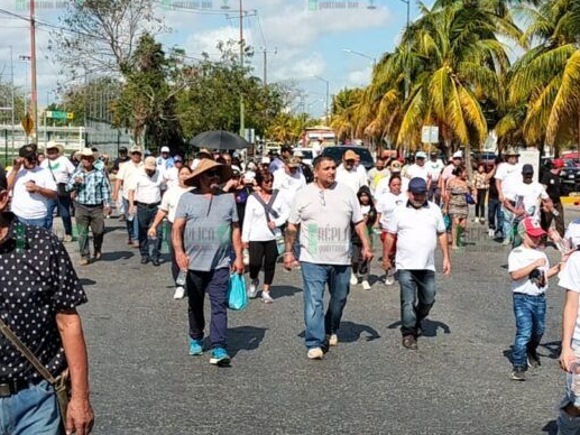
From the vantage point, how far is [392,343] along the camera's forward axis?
9.08 metres

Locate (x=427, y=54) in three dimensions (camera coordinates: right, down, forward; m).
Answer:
(5.46, -6.46, 38.94)

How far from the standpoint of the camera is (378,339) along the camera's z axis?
9290mm

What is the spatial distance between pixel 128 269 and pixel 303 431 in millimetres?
7975

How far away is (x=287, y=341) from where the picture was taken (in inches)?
356

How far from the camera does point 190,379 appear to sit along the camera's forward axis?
7489mm

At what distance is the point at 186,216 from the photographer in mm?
8175

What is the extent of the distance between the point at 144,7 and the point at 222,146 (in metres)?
20.1

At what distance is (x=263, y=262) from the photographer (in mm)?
11417

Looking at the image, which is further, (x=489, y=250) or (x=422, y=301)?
(x=489, y=250)

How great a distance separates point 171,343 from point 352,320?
2.25 meters

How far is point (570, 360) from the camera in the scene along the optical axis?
548 centimetres

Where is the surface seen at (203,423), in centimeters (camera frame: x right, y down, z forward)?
(-56, 133, 628)

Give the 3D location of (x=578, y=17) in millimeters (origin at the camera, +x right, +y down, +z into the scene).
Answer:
(8447, -5864, 28932)

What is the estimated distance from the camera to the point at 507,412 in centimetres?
675

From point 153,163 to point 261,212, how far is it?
11.2 ft

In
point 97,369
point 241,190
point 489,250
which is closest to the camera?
point 97,369

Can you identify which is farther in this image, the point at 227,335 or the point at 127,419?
the point at 227,335

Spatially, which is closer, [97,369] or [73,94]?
[97,369]

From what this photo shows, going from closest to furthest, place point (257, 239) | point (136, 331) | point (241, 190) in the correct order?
point (136, 331), point (257, 239), point (241, 190)

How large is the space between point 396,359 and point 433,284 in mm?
981

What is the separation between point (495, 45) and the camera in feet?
122

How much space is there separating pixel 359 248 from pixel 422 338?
3849 mm
